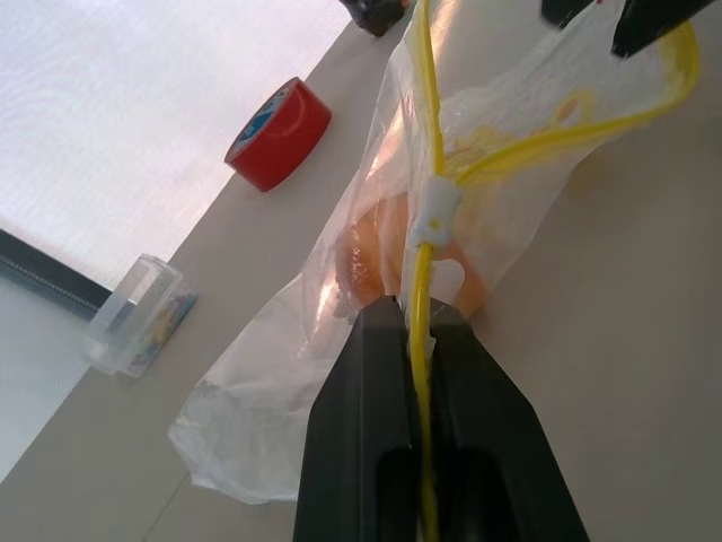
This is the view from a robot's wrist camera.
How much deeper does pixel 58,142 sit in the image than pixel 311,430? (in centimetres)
Approximately 66.0 centimeters.
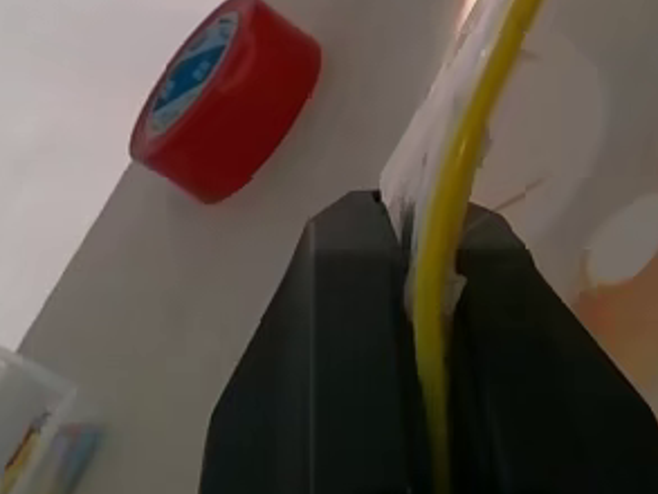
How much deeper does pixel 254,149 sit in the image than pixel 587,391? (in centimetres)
Approximately 45.5 centimeters.
